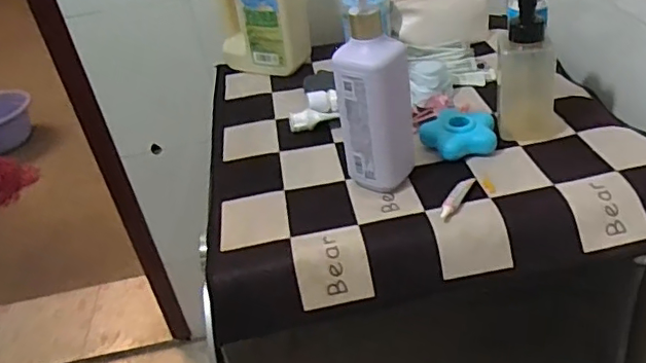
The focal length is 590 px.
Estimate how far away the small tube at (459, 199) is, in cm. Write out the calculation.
Edge pixels: (473, 177), (443, 220)
Physical size ≈ 6.2 cm
Size in the image = √((473 - 443)² + (220 - 177)²) = 52 px
Distance from the camera = focal length × physical size / size in the image = 590 × 6.2 / 52 = 70.3 cm
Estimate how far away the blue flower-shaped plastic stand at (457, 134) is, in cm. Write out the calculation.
Edge pixels: (418, 135), (496, 135)
Physical size ≈ 10.6 cm
Size in the image = 496 - 418 = 78 px
Distance from the camera = focal length × physical size / size in the image = 590 × 10.6 / 78 = 80.2 cm
